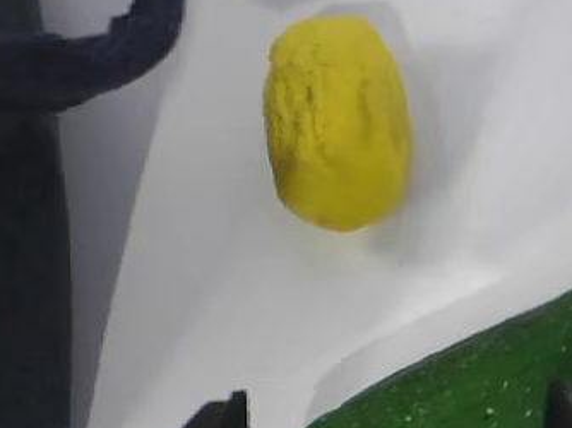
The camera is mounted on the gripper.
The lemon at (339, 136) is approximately 4.3 centimeters in width.
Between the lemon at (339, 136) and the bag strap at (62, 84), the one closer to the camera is the bag strap.
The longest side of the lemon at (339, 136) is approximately 6.6 centimeters.
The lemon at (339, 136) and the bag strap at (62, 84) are 9.4 centimeters apart.
